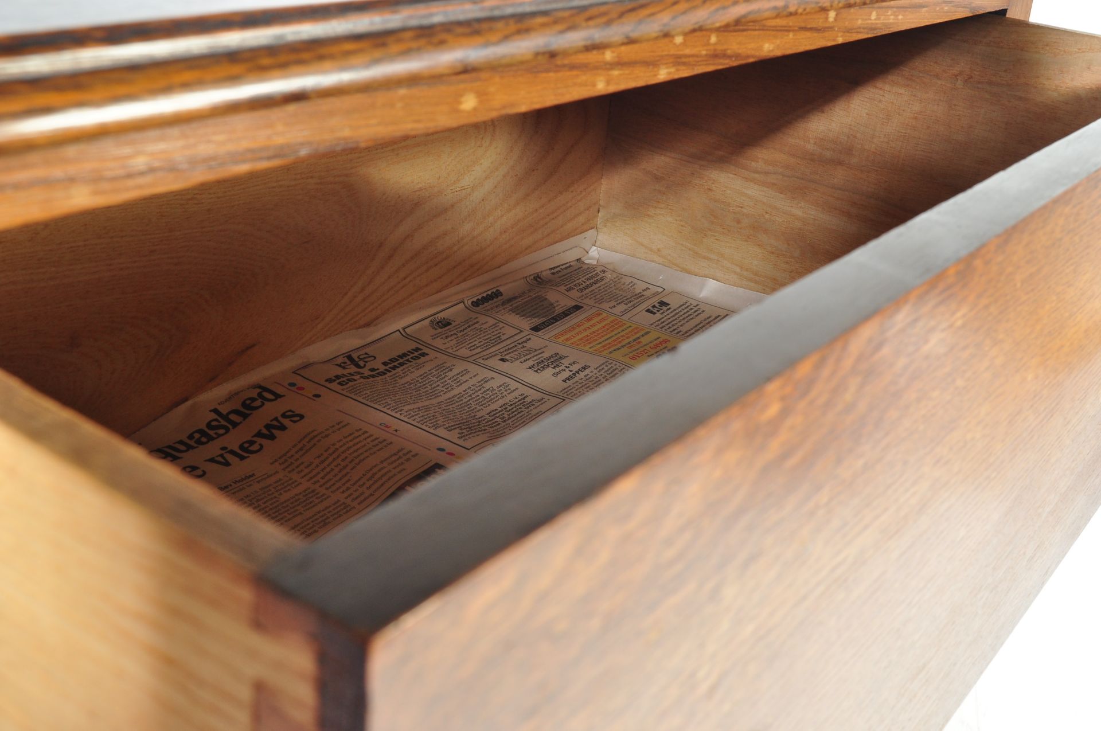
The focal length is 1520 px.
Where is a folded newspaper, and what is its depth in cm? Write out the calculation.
Position in the image: (432, 382)
Edge pixels: (185, 470), (757, 294)
Span in pixels = sqrt((757 - 185)^2 + (470 - 294)^2) = 598 px
Real span ≈ 46.0 cm
Depth = focal length * real span / span in pixels = 1520 * 46.0 / 598 = 116.9 cm
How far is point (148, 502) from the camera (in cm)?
64.2
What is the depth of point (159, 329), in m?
1.070
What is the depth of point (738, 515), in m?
0.698
